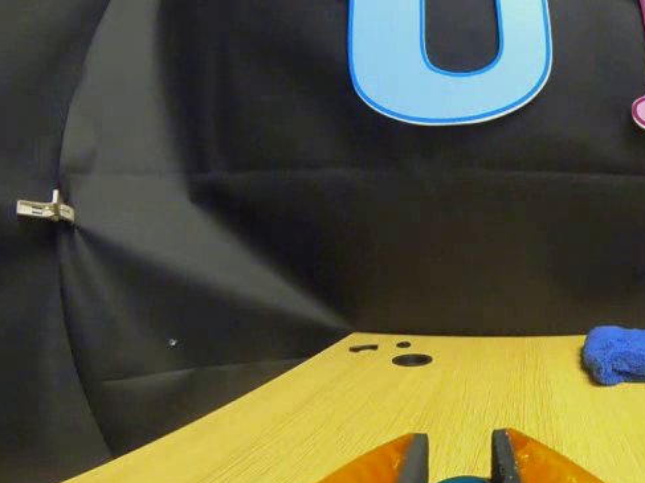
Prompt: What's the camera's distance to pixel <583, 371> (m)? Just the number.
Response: 0.422

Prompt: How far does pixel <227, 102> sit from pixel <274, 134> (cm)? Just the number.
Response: 11.0

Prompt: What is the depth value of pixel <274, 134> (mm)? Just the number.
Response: 639

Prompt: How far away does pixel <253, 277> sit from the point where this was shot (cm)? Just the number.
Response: 71.6

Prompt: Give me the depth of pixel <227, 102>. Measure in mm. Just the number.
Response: 653

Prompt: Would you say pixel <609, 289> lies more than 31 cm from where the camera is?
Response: yep

